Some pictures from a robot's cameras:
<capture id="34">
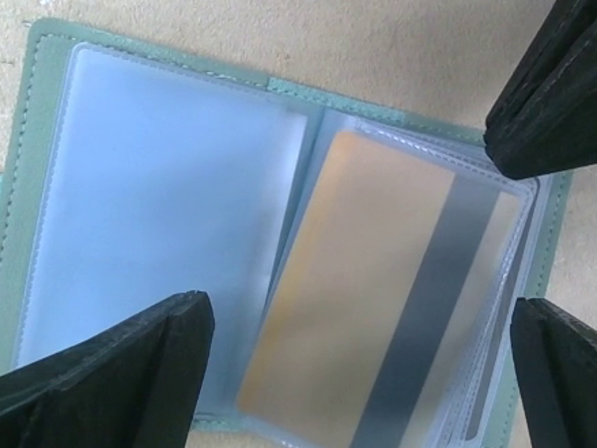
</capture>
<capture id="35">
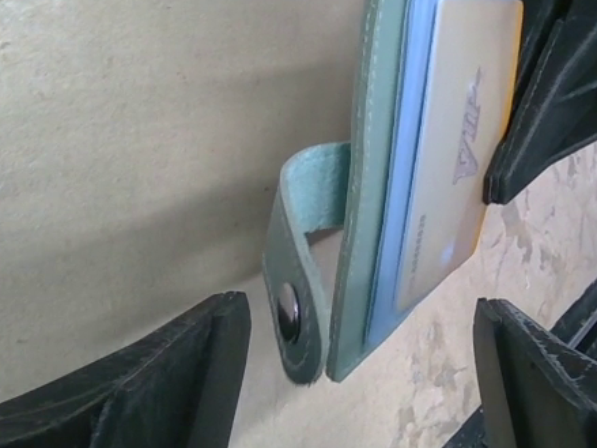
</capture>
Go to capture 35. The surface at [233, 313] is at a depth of 13.6 centimetres.
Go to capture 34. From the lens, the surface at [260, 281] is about 17.1 centimetres away.
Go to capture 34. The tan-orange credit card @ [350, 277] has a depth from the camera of 16.0 centimetres.
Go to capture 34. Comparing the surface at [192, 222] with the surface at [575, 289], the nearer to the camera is the surface at [192, 222].
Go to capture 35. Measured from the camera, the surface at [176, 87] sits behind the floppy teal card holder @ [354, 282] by 6.2 centimetres.
